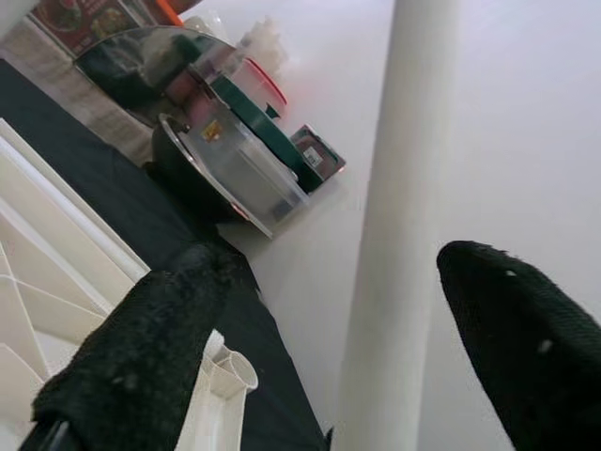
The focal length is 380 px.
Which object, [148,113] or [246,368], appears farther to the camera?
[148,113]

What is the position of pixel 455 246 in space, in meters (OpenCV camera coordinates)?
(0.040, 0.005, 0.101)

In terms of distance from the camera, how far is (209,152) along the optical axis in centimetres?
87.4

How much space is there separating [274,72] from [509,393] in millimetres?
1376

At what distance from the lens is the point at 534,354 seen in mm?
66

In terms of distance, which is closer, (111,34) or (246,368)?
(246,368)

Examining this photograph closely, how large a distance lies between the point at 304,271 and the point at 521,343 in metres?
0.816

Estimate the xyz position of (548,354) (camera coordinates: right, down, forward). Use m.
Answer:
(0.041, 0.021, 0.063)

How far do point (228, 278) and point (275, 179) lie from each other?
2.614 ft

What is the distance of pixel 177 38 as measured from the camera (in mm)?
990

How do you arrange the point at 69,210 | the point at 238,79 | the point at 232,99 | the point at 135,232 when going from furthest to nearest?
the point at 238,79
the point at 232,99
the point at 135,232
the point at 69,210

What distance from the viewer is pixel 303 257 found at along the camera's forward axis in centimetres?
89.8

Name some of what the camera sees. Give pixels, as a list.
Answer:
- leg (394,235)

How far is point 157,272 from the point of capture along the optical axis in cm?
8.0

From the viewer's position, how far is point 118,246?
45.5 cm

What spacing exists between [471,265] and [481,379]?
26 mm

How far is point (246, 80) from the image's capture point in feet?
3.751

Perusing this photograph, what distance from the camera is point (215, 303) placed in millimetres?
87
